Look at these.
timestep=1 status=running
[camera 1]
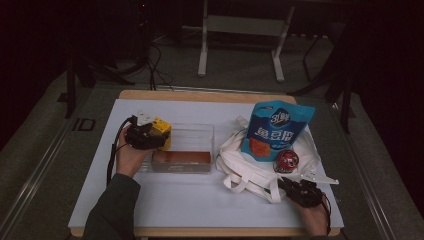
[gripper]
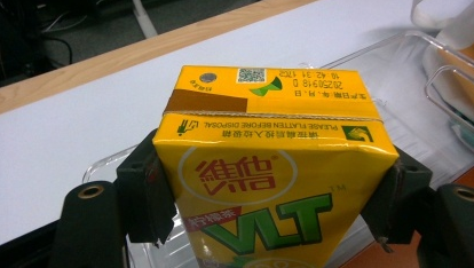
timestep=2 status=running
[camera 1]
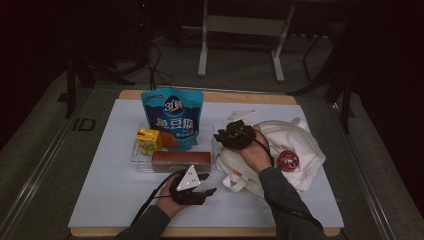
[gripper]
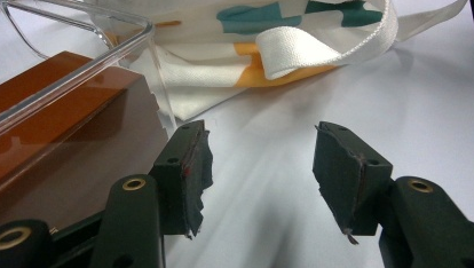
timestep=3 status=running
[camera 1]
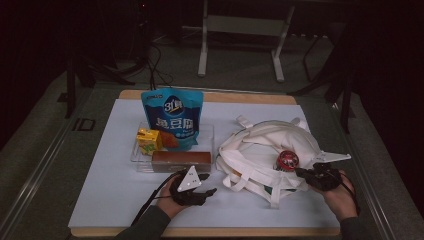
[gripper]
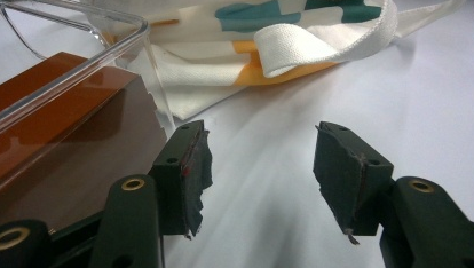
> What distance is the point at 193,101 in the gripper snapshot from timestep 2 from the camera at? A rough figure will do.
Approx. 16 centimeters.
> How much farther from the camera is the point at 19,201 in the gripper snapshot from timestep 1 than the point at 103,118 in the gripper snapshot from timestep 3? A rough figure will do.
12 centimeters.
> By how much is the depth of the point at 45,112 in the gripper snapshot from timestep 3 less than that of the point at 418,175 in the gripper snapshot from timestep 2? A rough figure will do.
5 centimeters.
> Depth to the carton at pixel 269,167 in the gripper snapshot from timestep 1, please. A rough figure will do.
Approx. 7 centimeters.
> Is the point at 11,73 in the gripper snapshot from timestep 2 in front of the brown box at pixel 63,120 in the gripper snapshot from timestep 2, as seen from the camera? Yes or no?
No.
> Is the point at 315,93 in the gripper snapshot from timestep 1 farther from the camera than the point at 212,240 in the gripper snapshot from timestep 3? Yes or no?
No.
